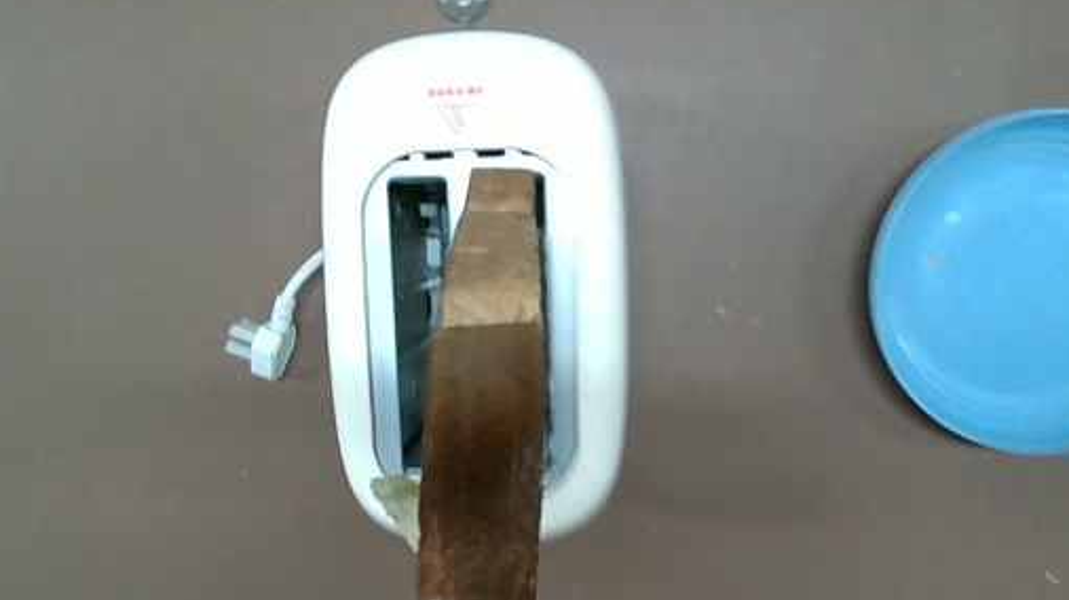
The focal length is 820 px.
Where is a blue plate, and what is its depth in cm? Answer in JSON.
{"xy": [1036, 265], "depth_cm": 47.9}
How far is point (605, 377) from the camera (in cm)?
34.7
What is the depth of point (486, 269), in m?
0.167
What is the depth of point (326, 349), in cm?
51.0
